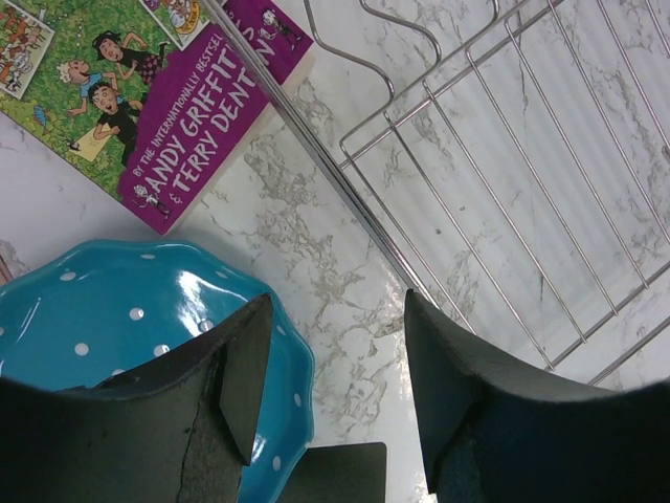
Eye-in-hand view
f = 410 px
Moving the colourful book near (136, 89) toward the blue plate near (110, 306): up or down, as seen in the picture?
Answer:
down
Would the gripper be moving away from the blue plate near (110, 306) if it traveled left? Answer yes or no.
Answer:
no
Based on the image, should the gripper go left or right to approach the colourful book?
Answer:
left
